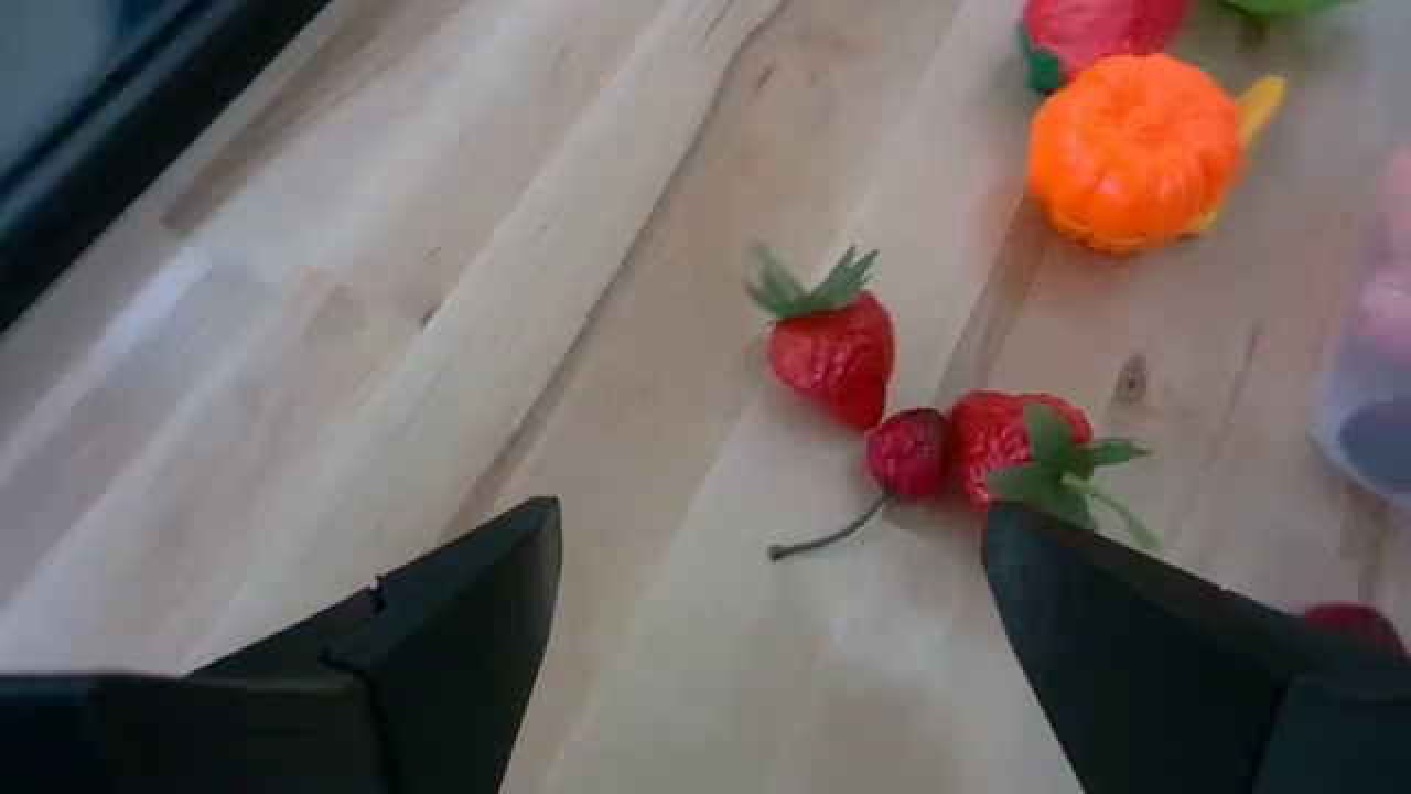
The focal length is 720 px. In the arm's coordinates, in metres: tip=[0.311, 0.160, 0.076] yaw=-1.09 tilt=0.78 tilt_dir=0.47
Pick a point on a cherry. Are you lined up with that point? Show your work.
Cherry: at (909, 451)
Going straight down, the gripper lands at: (750, 604)
Gap right in the image ≈ 0.037 m
Gap up in the image ≈ 0.032 m
Image right, in the arm's axes = (cos(yaw), sin(yaw)) = (cos(-1.09), sin(-1.09)) = (0.462, -0.887)
Image up, in the arm's axes = (-sin(yaw), cos(yaw)) = (0.887, 0.462)
Move = gap right × image right + gap up × image up = 0.037 × (0.462, -0.887) + 0.032 × (0.887, 0.462) = (0.045, -0.018) m
New position = tip + move = (0.311, 0.160) + (0.045, -0.018) = (0.356, 0.142) m
Distance to move = √(0.045² + (-0.018)²) = 0.048 m
Lined up (within 0.02 m)? 0.048 ≥ 0.02, so no
